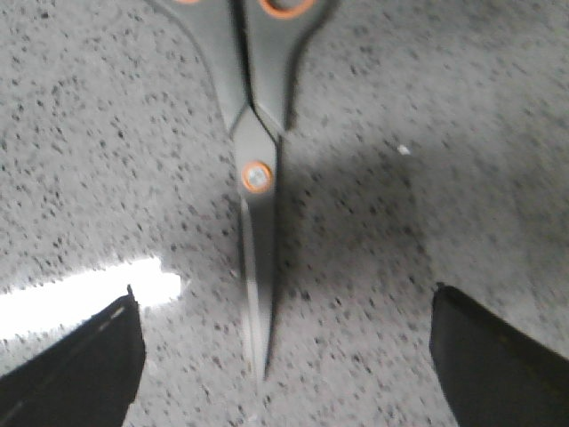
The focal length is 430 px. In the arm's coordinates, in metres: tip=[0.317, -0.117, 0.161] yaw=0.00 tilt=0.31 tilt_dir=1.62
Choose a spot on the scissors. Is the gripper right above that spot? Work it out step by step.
Scissors: pixel (250, 40)
Where the gripper would land: (291, 277)
Error right in the image ~ -0.013 m
Error up in the image ~ 0.089 m
Image right, in the arm's axes = (cos(yaw), sin(yaw)) = (cos(0.00), sin(0.00)) = (1.000, 0.000)
Image up, in the arm's axes = (-sin(yaw), cos(yaw)) = (0.000, 1.000)
Move = error right * image right + error up * image up = -0.013 * (1.000, 0.000) + 0.089 * (0.000, 1.000) = (-0.013, 0.089) m
New position = tip + move = (0.317, -0.117) + (-0.013, 0.089) = (0.304, -0.028) m
Length of the move = sqrt((-0.013)**2 + 0.089**2) = 0.090 m
Lined up (within 0.02 m)? 0.090 >= 0.02, so no
